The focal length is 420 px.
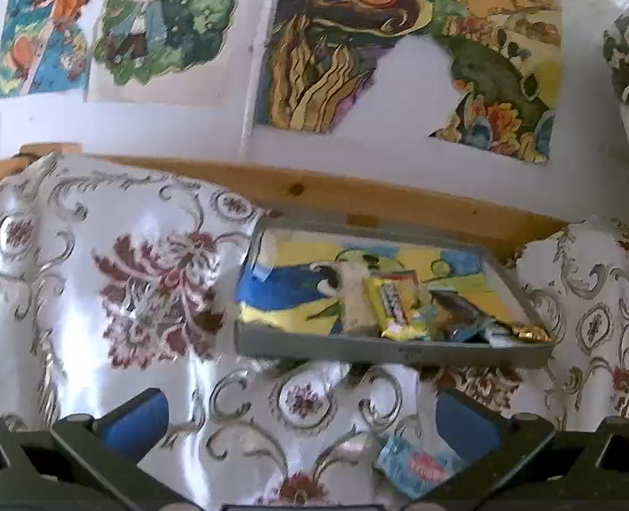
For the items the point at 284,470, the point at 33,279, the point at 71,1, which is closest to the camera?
the point at 284,470

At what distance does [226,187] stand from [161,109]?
0.197 meters

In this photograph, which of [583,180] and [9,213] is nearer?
[9,213]

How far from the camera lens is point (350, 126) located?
67.2 cm

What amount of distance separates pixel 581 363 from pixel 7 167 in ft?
2.736

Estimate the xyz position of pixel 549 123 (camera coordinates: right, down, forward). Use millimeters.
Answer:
(436, -254, 666)

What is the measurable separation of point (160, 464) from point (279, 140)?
0.536m

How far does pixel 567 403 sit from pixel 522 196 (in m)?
0.431

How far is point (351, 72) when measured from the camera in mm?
647

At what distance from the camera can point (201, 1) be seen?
605 mm

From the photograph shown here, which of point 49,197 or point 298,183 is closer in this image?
point 49,197

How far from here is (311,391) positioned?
0.384 metres

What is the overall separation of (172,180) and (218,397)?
28.7 centimetres

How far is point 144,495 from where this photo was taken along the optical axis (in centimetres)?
5.9

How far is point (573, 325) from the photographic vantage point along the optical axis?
18.17 inches

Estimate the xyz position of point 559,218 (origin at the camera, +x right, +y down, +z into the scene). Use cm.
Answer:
(47.4, -8.1, 71.3)

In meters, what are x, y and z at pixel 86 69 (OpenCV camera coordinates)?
(-0.409, -0.349, 0.626)

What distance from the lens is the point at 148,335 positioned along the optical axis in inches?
14.65

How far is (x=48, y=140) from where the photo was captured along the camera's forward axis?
0.656 meters

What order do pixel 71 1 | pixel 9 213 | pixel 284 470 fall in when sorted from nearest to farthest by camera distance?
pixel 284 470
pixel 9 213
pixel 71 1

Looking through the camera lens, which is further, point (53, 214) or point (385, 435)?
point (53, 214)

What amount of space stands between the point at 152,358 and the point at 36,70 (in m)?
0.656

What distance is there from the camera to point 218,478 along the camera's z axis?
11.27 inches
